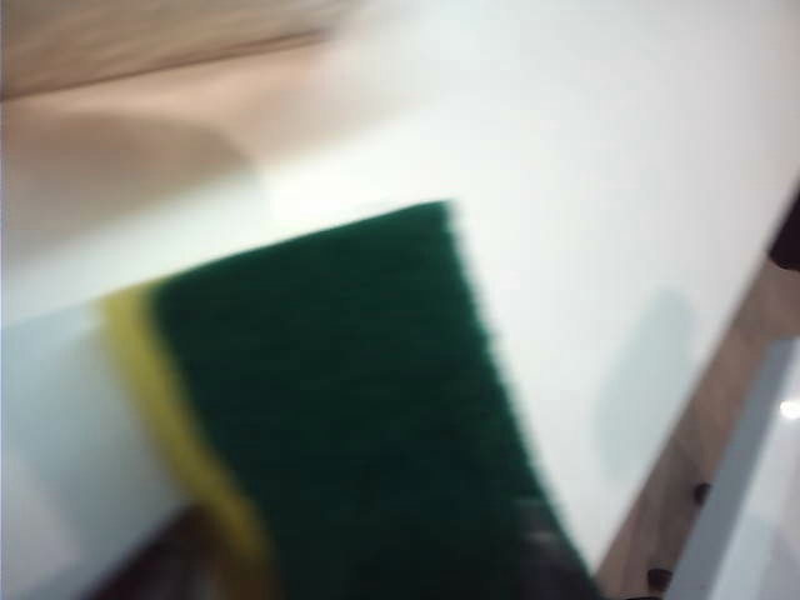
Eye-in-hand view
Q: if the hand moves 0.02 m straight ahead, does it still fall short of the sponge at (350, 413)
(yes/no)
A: No.
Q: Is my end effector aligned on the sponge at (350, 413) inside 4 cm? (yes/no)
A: Yes.
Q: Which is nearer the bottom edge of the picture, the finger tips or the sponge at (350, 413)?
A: The finger tips.
